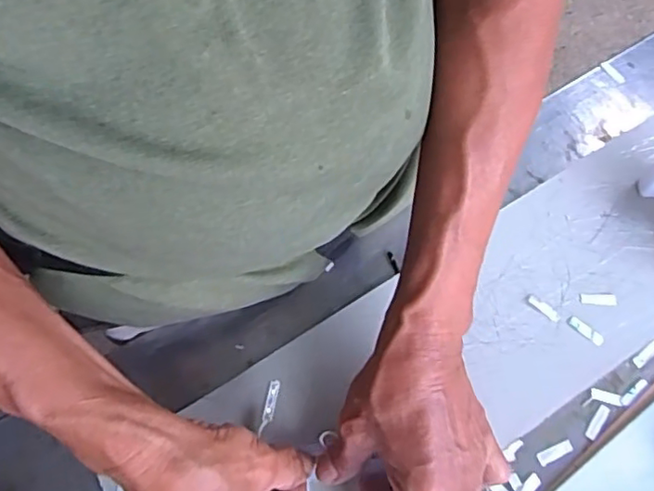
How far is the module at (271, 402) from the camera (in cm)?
39.5
